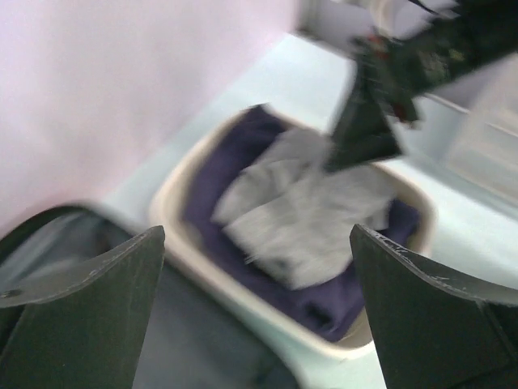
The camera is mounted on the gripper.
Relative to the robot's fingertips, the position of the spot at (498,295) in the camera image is lower.
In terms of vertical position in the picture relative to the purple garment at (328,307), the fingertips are further up.
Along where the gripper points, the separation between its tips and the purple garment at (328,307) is 0.04 meters.
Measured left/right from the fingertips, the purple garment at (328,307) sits 0.08 meters right.
